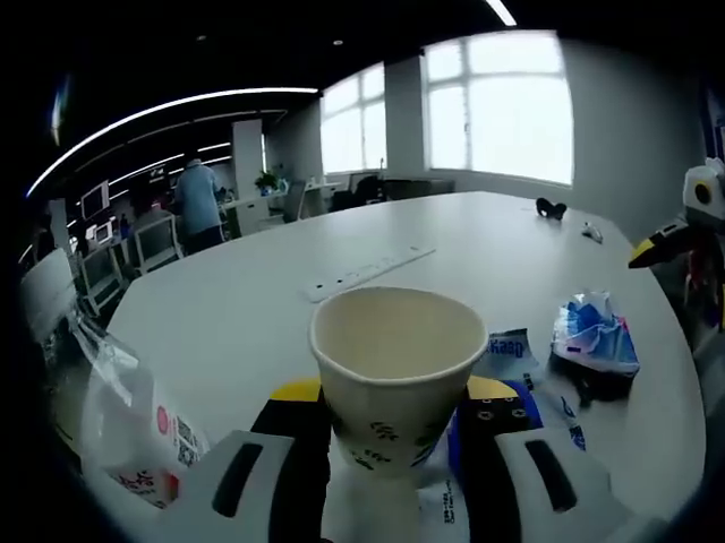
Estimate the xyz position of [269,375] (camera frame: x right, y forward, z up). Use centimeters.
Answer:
(-11.5, 20.5, -9.5)

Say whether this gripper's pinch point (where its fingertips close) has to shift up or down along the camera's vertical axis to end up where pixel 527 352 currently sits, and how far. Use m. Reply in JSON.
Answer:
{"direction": "down", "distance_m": 0.022}

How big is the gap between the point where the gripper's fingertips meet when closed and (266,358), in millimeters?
165

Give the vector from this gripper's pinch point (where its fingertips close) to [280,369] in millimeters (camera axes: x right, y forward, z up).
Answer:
(-103, 88, -40)

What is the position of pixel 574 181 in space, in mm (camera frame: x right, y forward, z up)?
(1705, 1524, 877)

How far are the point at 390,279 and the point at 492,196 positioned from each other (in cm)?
137.0

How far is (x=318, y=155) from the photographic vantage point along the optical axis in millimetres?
4070

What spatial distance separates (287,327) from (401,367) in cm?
20.5

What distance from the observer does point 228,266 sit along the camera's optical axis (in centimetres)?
48.0

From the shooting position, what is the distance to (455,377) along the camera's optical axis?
0.069 m

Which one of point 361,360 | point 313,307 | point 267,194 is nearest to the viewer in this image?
point 361,360

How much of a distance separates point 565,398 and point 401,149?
323.8 cm

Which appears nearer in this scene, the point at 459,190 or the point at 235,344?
the point at 235,344

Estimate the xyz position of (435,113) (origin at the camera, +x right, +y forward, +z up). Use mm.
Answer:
(599, 2329, 1972)

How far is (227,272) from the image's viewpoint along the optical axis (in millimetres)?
448

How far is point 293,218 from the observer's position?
1.913m

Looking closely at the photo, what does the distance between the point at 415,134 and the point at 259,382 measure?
311.0 cm

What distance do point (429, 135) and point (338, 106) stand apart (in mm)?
2070

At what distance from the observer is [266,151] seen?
5.332 meters

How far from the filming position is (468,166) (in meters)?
2.324

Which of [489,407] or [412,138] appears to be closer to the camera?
[489,407]

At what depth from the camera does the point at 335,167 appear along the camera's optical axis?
3.946 meters

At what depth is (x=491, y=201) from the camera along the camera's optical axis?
3.944ft

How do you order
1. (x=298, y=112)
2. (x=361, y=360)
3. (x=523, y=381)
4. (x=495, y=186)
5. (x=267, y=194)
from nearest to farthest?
(x=361, y=360) → (x=523, y=381) → (x=495, y=186) → (x=267, y=194) → (x=298, y=112)

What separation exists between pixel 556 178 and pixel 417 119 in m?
1.778

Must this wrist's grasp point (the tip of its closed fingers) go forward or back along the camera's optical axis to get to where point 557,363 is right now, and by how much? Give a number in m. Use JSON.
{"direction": "forward", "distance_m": 0.065}

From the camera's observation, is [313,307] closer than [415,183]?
Yes
